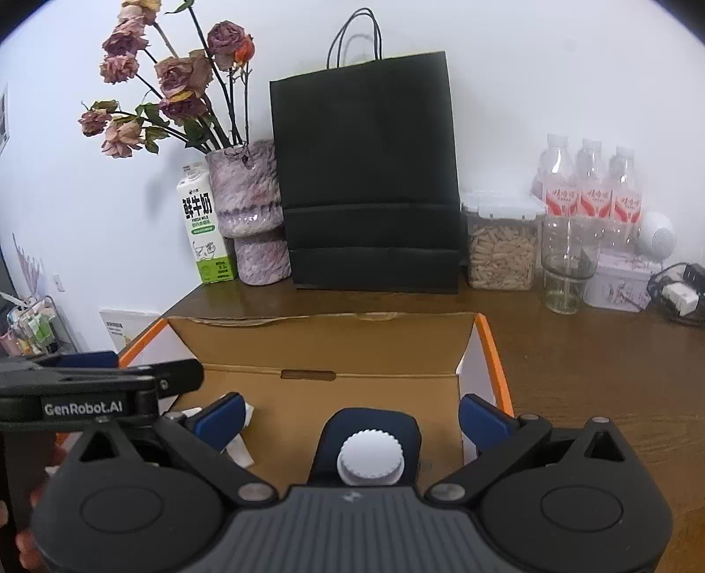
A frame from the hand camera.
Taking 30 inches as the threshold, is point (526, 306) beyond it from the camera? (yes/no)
No

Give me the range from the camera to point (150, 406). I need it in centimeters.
12.2 centimeters

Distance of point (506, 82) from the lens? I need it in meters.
0.354 meters

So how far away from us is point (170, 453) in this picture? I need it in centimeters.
7.0 centimeters

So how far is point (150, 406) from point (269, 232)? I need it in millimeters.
427 millimeters

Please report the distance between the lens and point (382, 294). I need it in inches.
18.4 inches

